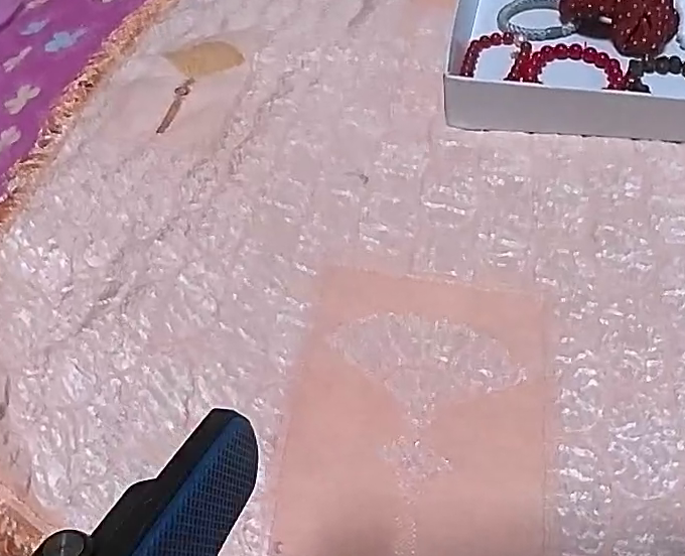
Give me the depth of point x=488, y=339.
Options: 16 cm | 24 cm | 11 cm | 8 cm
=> 24 cm
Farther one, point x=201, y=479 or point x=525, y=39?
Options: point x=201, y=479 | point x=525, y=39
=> point x=525, y=39
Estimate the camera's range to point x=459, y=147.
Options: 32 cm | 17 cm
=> 32 cm
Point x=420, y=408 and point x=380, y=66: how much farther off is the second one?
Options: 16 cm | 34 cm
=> 16 cm
